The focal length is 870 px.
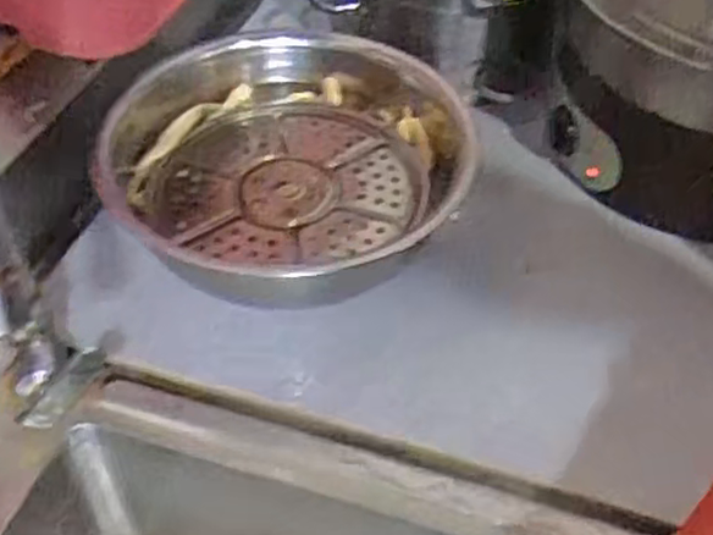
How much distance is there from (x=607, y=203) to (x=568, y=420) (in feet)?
0.633

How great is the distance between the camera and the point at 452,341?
56.7cm

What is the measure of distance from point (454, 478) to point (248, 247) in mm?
193

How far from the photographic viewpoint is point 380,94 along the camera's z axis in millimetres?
681

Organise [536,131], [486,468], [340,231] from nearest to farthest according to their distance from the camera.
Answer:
[486,468] → [340,231] → [536,131]

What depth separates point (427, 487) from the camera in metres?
0.510

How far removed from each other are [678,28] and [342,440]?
0.349 meters

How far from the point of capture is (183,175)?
60.8cm

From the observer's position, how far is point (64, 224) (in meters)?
0.610

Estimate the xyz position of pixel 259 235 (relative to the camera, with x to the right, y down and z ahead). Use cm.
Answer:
(-6.3, -2.1, 56.9)

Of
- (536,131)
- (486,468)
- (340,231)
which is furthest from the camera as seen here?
(536,131)

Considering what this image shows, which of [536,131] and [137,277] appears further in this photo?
[536,131]

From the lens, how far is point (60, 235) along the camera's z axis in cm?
61.1

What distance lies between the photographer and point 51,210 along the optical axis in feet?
1.978

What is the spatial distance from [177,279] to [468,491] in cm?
23.0

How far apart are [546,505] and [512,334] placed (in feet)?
0.389

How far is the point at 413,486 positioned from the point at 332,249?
158 millimetres

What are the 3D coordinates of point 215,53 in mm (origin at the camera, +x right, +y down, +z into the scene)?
(-106, -161, 656)

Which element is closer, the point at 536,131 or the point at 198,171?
the point at 198,171

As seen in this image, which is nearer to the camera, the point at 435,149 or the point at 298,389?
the point at 298,389

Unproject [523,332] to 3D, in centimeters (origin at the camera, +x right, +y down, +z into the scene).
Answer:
(11.0, 4.3, 57.8)

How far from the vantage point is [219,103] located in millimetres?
674

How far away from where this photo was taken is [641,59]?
565 millimetres
